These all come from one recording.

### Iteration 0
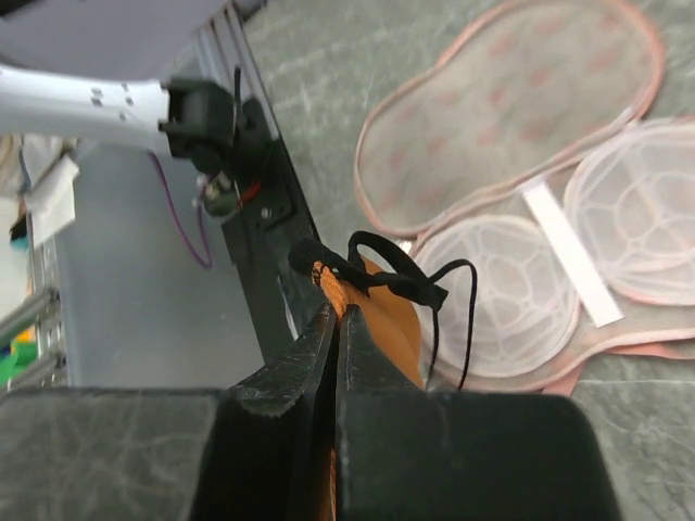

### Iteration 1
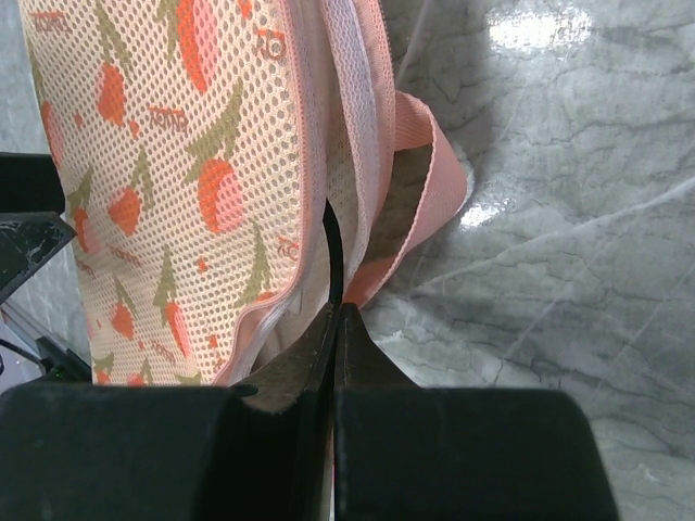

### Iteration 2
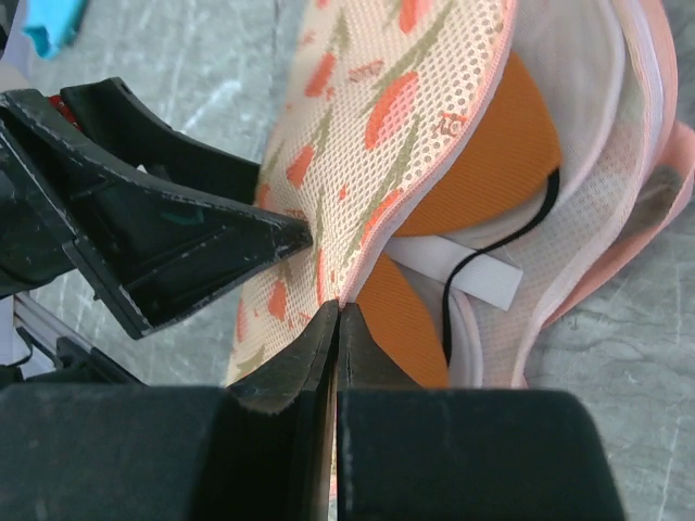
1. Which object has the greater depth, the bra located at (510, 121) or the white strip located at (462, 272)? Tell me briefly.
the white strip
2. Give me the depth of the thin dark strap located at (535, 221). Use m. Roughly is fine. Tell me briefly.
It's 0.20 m away.
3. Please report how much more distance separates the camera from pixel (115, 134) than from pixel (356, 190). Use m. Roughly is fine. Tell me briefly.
Pixel (115, 134) is farther by 0.06 m.
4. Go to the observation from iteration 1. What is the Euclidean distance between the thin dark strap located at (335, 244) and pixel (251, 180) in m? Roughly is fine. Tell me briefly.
Roughly 0.03 m in a straight line.
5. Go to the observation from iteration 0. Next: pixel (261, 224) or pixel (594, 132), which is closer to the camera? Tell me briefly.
Pixel (594, 132) is nearer.
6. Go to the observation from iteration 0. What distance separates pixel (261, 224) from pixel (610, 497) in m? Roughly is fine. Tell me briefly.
I get 0.54 m.
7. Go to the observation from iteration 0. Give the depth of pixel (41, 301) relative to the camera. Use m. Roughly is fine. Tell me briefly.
It's roughly 0.73 m from the lens.
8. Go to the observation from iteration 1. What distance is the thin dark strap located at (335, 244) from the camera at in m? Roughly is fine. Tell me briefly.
Depth: 0.14 m.
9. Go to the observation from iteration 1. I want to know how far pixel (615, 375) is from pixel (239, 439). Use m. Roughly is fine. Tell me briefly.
I'd say 0.12 m.
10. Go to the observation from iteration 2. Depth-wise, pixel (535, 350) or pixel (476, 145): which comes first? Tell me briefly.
Pixel (476, 145) is the nearer one.
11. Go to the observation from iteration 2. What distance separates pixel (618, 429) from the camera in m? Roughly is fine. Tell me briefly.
Pixel (618, 429) sits about 0.20 m away.
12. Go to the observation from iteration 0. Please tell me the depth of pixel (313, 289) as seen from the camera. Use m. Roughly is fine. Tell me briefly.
Roughly 0.50 m.
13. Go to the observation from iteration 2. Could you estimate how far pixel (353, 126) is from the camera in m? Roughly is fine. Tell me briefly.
Around 0.18 m.
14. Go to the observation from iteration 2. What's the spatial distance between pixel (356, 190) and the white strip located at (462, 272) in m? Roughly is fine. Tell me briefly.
approx 0.08 m
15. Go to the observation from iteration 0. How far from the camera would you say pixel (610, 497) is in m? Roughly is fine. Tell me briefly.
I'd say 0.03 m.
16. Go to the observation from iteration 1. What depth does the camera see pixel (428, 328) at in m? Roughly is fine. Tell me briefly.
Close to 0.16 m.
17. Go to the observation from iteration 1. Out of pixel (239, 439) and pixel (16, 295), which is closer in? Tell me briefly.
Pretty sure it's pixel (239, 439).
